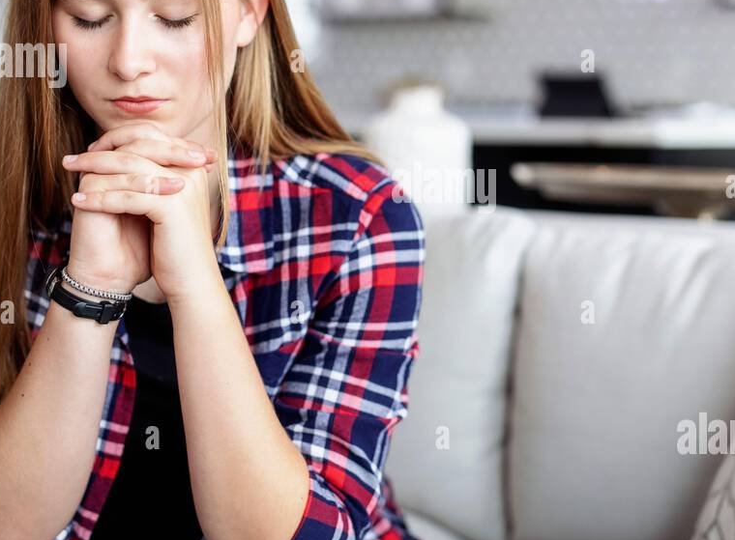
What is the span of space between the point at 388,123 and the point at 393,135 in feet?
0.11

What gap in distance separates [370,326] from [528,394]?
58 cm

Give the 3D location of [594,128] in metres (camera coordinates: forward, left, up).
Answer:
(4.01, -0.78, 0.48)

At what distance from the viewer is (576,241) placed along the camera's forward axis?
171cm

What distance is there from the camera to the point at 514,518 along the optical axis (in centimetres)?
166

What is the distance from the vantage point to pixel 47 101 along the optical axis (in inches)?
43.5

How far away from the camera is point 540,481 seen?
161cm

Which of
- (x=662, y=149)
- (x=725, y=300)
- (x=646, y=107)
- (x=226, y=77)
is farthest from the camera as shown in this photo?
(x=646, y=107)

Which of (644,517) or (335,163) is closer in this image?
(335,163)

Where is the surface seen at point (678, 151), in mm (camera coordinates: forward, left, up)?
(3946, -1049, 401)

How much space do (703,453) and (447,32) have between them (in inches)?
179

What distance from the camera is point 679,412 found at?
1.50 meters

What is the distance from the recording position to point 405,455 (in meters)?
1.73

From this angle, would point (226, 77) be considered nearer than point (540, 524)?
Yes

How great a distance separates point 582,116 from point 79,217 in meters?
3.53

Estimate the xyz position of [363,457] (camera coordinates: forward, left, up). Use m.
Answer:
(1.09, 0.00, -0.17)

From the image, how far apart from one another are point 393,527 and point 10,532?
386 mm

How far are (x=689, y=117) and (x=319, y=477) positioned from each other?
3664mm

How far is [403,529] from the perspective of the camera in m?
1.28

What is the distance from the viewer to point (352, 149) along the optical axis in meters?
1.19

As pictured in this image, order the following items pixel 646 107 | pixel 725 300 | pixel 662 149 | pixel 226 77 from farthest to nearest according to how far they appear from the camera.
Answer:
pixel 646 107
pixel 662 149
pixel 725 300
pixel 226 77

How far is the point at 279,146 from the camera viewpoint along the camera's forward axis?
1192mm

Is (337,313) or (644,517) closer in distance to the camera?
(337,313)
